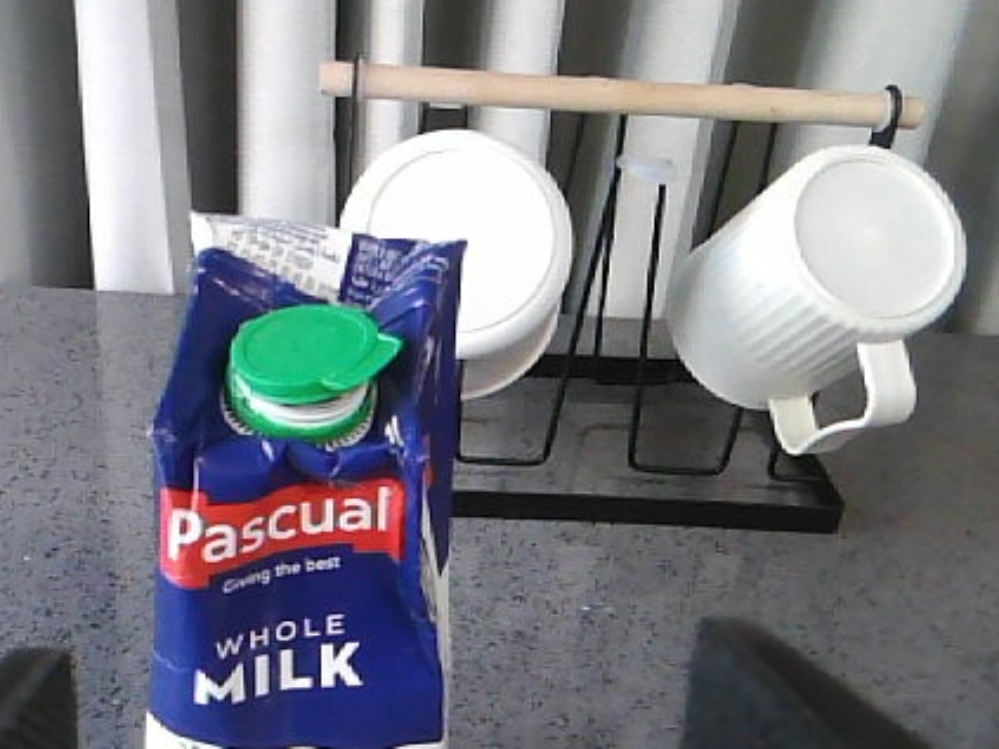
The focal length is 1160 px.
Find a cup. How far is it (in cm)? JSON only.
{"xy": [844, 258], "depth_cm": 42.1}
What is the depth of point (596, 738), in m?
0.405
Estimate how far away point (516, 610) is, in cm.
45.8
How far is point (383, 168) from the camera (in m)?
0.425
